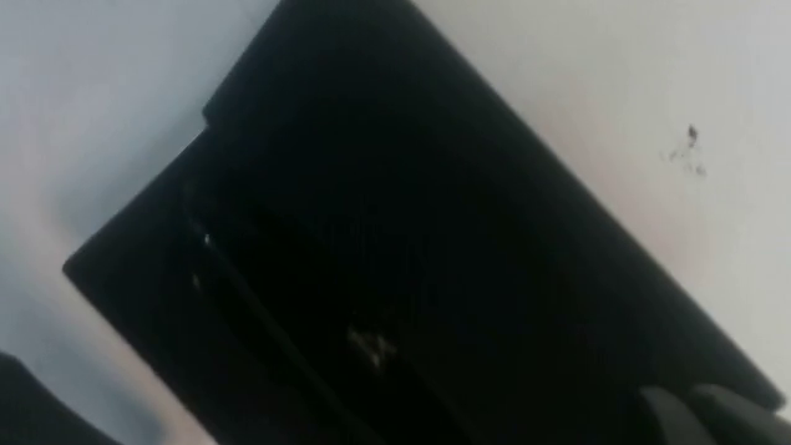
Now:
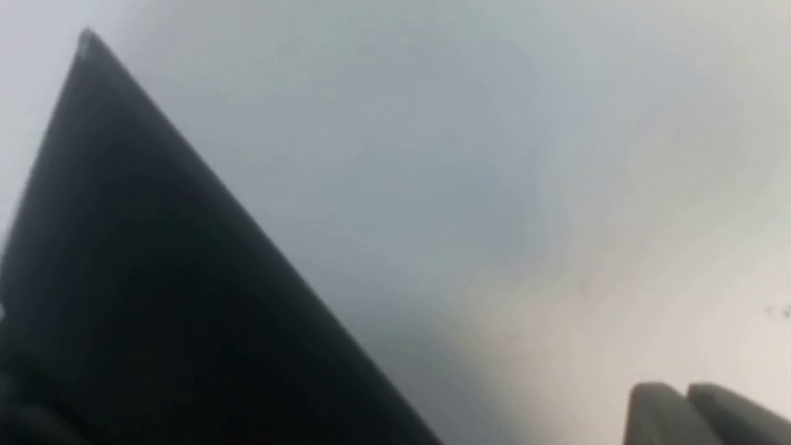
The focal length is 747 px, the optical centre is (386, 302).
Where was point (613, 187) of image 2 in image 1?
[562, 91]
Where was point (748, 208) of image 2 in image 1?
[642, 101]
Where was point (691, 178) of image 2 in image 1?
[608, 84]
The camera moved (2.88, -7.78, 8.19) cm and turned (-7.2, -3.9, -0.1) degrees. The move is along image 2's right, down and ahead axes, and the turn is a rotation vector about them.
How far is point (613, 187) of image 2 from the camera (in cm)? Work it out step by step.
Same point in image 1: (562, 91)
Lens distortion: small
Without the rotation = (562, 91) rotated by (7.2, 3.9, 0.1) degrees = (627, -20)
Parallax in y = -20 − 187 = -207 px
Pixels from centre = -20 − 302 = -322 px
Depth = (focal length × move down − pixels from centre × move ahead) ÷ parallax = (747 × (-7.78) − (-322) × 8.19) ÷ (-207) = (-5811.66 − (-2637.18)) ÷ (-207) = -3174.48 ÷ (-207) = 15.3 cm
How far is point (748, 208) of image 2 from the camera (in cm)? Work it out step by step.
Same point in image 1: (642, 101)
Lens distortion: small
Without the rotation = (642, 101) rotated by (7.2, 3.9, 0.1) degrees = (714, -10)
Parallax in y = -10 − 208 = -218 px
Pixels from centre = -10 − 302 = -312 px
Depth = (focal length × move down − pixels from centre × move ahead) ÷ parallax = (747 × (-7.78) − (-312) × 8.19) ÷ (-218) = (-5811.66 − (-2555.28)) ÷ (-218) = -3256.38 ÷ (-218) = 14.9 cm
